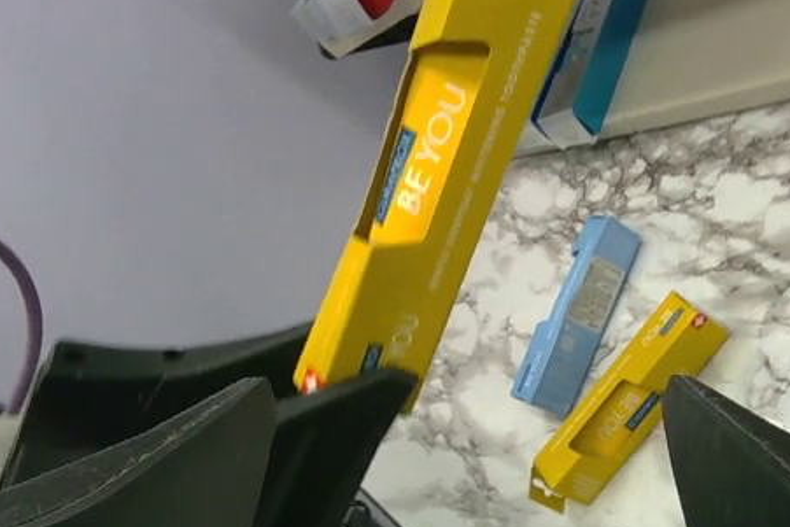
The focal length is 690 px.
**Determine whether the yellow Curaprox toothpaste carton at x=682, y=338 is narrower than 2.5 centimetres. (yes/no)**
no

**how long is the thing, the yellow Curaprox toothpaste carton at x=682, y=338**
Roughly 18 centimetres at its longest.

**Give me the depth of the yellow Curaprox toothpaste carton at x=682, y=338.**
It's about 45 centimetres away.

